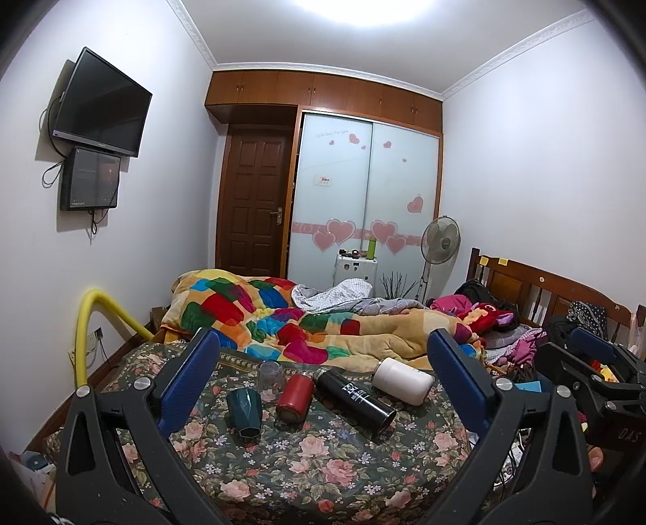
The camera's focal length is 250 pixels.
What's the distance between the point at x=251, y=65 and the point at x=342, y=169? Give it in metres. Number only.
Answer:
1.53
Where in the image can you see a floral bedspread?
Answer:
x=323, y=455
